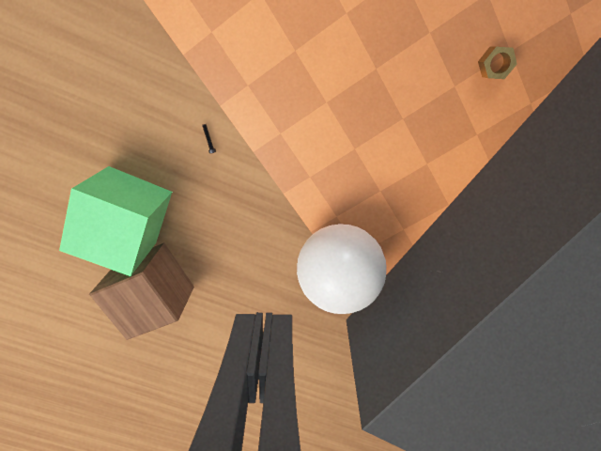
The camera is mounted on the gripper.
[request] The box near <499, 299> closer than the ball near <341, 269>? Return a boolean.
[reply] True
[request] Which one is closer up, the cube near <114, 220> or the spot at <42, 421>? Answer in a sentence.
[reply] The cube near <114, 220> sits closer.
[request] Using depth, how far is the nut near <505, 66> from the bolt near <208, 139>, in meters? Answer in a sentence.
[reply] It comes to 0.177 metres.
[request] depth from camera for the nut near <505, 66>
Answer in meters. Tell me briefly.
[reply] 0.212 metres.
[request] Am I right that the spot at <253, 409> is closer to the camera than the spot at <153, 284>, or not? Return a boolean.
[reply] False
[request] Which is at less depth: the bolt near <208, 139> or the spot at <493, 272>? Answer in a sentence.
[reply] It's the spot at <493, 272>.
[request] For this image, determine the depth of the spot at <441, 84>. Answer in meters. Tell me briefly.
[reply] Close to 0.220 metres.
